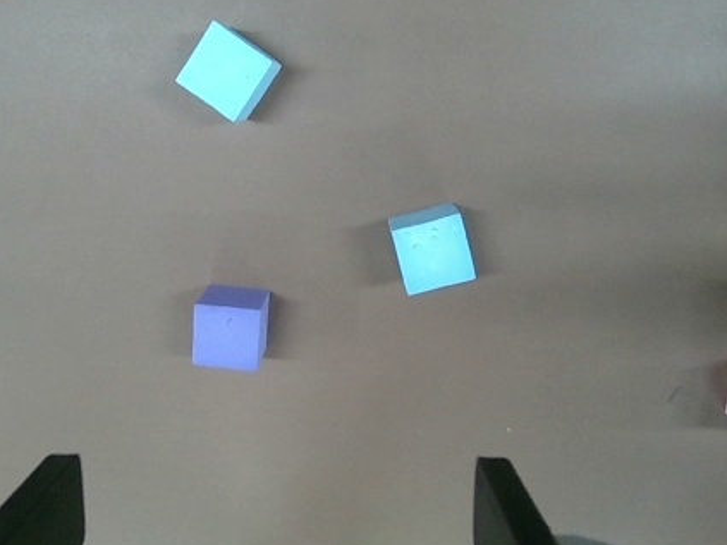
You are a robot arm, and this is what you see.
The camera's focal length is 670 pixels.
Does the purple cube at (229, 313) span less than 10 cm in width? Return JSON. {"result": true}
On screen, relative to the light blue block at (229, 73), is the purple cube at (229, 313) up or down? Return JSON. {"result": "down"}
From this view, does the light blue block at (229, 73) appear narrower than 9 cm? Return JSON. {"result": true}
